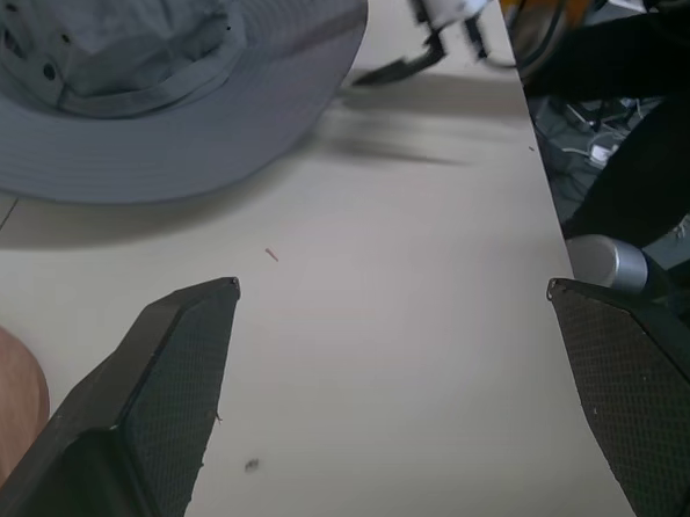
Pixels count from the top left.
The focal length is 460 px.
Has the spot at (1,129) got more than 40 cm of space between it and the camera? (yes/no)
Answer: No.
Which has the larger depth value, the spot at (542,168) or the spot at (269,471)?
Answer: The spot at (542,168).
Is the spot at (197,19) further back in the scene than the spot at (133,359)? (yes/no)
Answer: Yes.
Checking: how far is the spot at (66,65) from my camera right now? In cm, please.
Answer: 29.1 cm.
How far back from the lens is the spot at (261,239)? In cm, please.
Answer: 29.6 cm.
